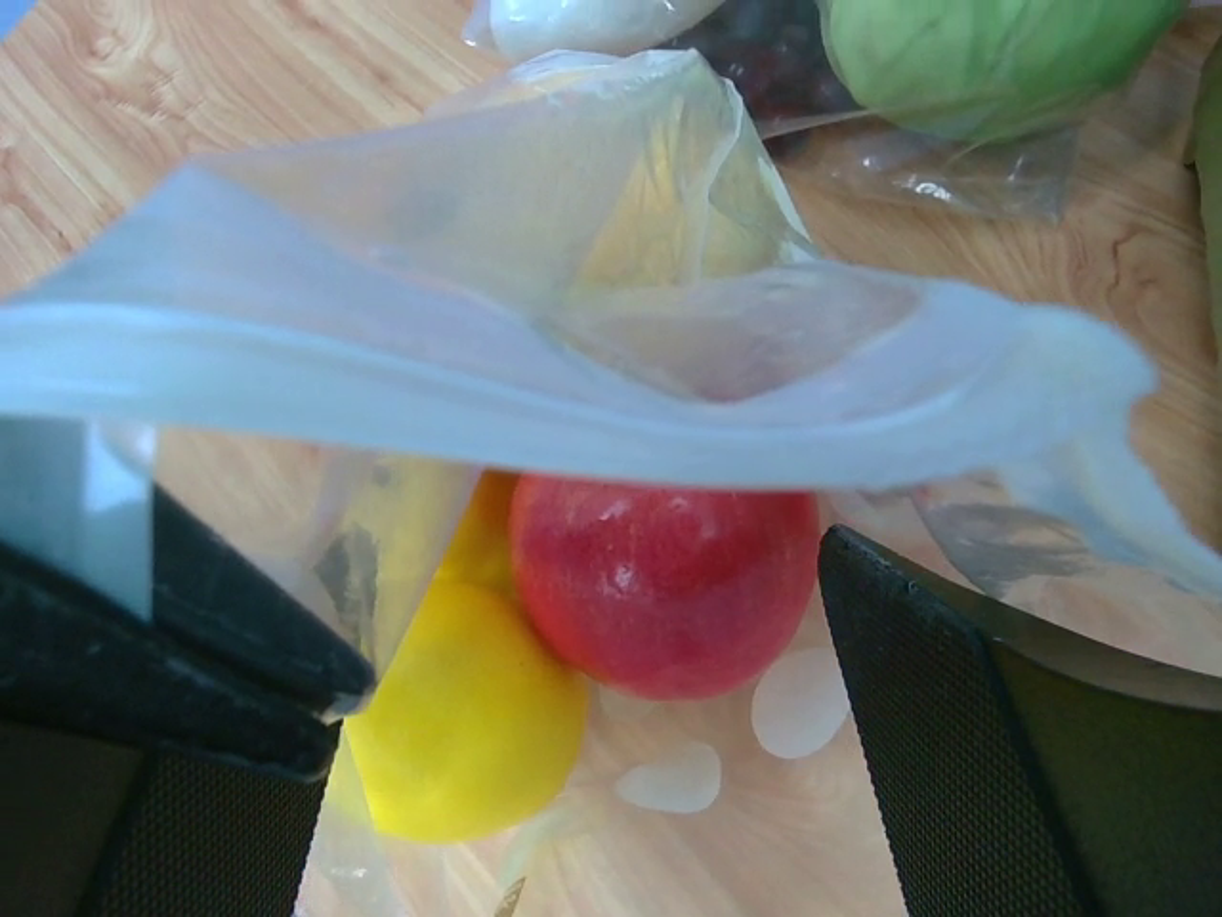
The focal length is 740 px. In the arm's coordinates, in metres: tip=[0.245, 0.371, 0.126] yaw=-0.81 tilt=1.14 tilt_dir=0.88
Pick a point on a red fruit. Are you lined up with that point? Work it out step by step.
Red fruit: at (669, 593)
Going straight down, the gripper lands at: (625, 569)
Error right in the image ≈ 0.009 m
Error up in the image ≈ -0.006 m
Image right, in the arm's axes = (cos(yaw), sin(yaw)) = (cos(-0.81), sin(-0.81)) = (0.689, -0.724)
Image up, in the arm's axes = (-sin(yaw), cos(yaw)) = (0.724, 0.689)
Move = error right · image right + error up · image up = 0.009 · (0.689, -0.724) + (-0.006) · (0.724, 0.689) = (0.002, -0.011) m
New position = tip + move = (0.245, 0.371) + (0.002, -0.011) = (0.247, 0.360) m
Distance to move = √(0.002² + (-0.011)²) = 0.011 m
Lined up (within 0.02 m)? 0.011 < 0.02, so yes
